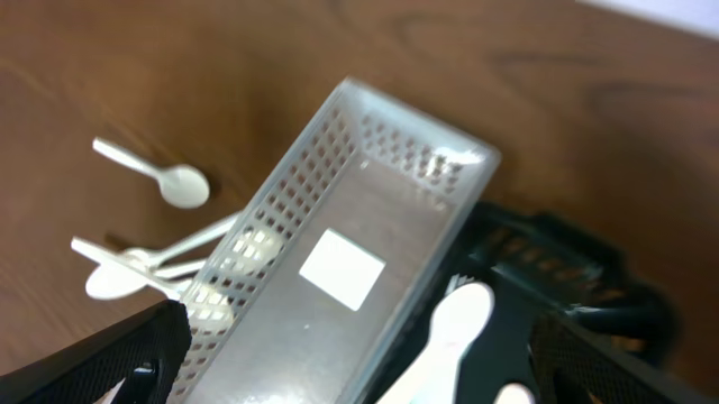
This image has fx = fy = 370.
Operator: In the approach direction, what's the distance between the fingertips and the white utensil at 181,180, in mm?
Robot: About 256 mm.
Operator: What's the left-right separation from the fingertips to the white utensil at 181,180, in mm?
Robot: Left 171 mm.
